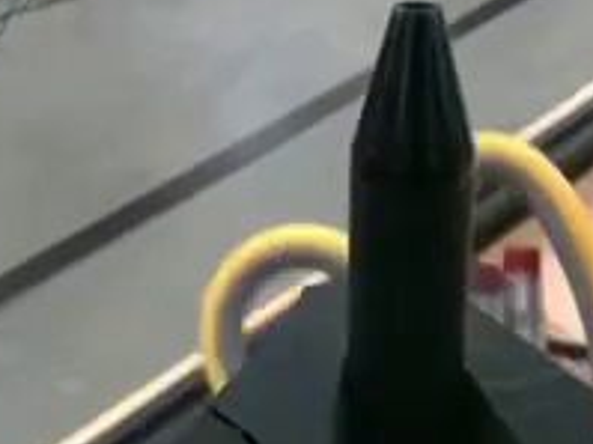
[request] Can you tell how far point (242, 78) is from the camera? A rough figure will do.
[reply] 2.0 m
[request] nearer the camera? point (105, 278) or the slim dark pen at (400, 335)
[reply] The slim dark pen at (400, 335)
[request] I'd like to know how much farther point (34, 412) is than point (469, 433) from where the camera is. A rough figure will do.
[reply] 1.3 m
